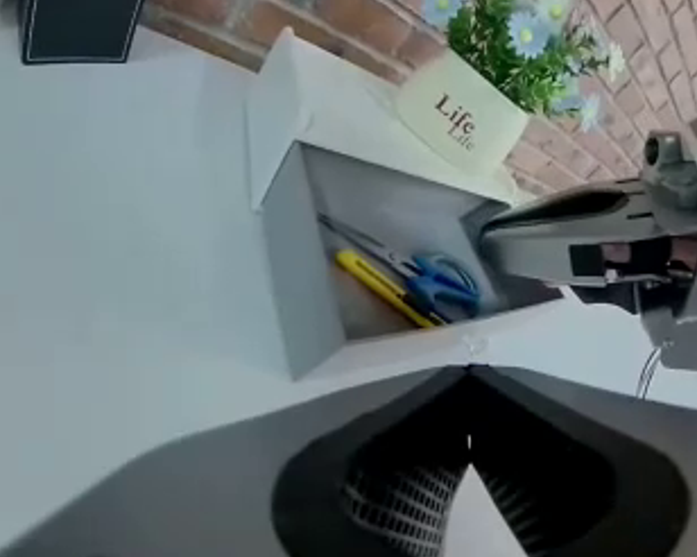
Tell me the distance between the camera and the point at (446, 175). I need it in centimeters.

The camera sees the point at (446, 175) at a depth of 26.7 cm.

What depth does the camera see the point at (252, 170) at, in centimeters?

Looking through the camera, the point at (252, 170) is about 25.3 cm away.

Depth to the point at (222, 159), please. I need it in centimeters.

The image puts the point at (222, 159) at a depth of 25.4 cm.

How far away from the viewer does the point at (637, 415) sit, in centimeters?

The point at (637, 415) has a depth from the camera of 5.6 cm.

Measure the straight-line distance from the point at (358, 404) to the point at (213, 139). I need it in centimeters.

The actual distance between the point at (358, 404) and the point at (213, 139) is close to 24.4 cm.

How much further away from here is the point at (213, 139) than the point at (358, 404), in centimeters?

The point at (213, 139) sits deeper in the scene than the point at (358, 404), by 16.8 cm.

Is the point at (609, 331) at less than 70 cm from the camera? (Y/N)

Y.

